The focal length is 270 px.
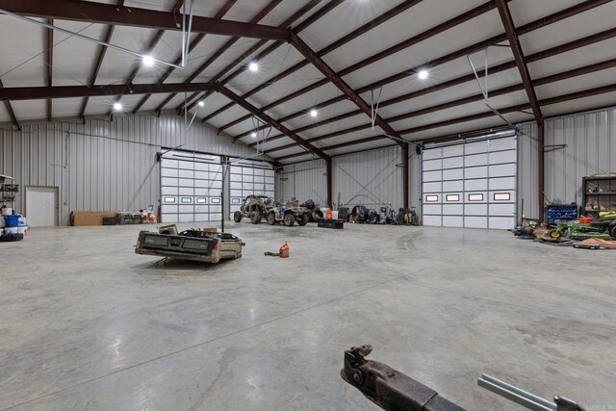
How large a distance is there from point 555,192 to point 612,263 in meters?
7.26

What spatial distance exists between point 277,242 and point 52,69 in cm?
894

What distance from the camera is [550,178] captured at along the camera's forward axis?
10.8 metres

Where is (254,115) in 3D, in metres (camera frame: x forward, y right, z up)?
(15.77, -3.08, 5.15)

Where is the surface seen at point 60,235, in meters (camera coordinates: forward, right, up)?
(9.41, -8.51, -1.02)

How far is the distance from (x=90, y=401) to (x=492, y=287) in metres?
3.95

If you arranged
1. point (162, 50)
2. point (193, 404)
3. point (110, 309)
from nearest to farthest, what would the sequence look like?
1. point (193, 404)
2. point (110, 309)
3. point (162, 50)

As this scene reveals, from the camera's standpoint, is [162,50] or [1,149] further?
[1,149]

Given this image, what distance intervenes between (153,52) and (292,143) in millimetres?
10175

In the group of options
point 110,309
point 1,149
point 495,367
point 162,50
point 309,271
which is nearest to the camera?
point 495,367

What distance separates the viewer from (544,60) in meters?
8.73

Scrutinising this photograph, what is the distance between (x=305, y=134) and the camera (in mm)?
17172

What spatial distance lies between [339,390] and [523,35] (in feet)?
35.9

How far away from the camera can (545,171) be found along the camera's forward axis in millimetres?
10922

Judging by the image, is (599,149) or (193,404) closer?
(193,404)

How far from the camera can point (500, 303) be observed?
2844 mm

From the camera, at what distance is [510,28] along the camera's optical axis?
25.0 feet

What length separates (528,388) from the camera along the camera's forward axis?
1523 mm

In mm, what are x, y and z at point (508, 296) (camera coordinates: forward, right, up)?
(3051, 2235, -1018)

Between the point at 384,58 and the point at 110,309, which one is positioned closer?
the point at 110,309

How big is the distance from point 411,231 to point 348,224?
4663 millimetres

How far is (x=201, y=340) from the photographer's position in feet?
6.79

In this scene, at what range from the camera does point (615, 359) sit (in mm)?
1828
